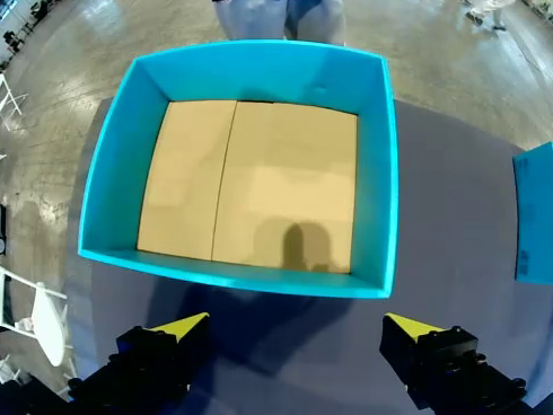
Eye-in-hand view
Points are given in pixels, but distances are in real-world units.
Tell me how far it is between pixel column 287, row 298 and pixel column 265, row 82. 0.334 metres
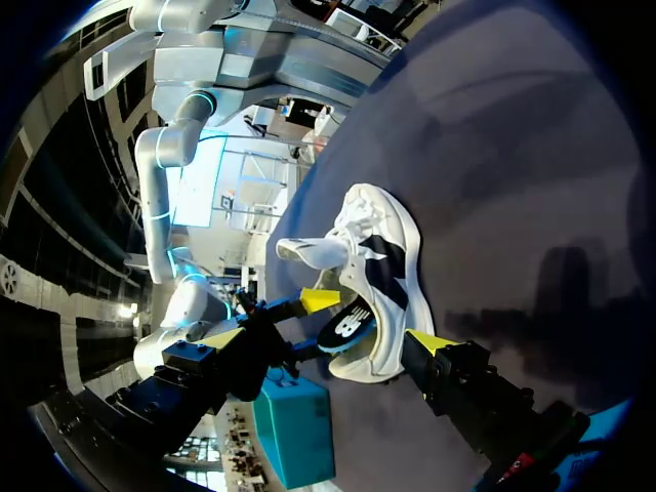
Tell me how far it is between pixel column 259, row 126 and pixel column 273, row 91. 2.623 metres
